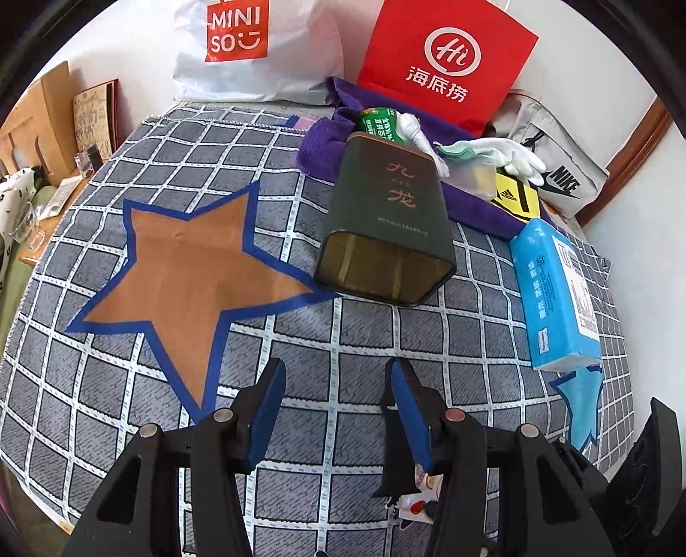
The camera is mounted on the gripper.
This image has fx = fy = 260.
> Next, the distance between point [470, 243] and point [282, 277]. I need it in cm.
Approximately 19.3 centimeters.
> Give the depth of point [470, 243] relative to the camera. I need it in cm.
About 24.6 centimeters from the camera.
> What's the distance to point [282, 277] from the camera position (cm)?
It's about 17.8 centimeters away.
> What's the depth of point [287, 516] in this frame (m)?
The camera is 0.111 meters from point [287, 516].
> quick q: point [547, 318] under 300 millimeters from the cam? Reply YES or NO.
YES
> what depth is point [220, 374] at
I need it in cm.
13.9 centimeters, roughly.
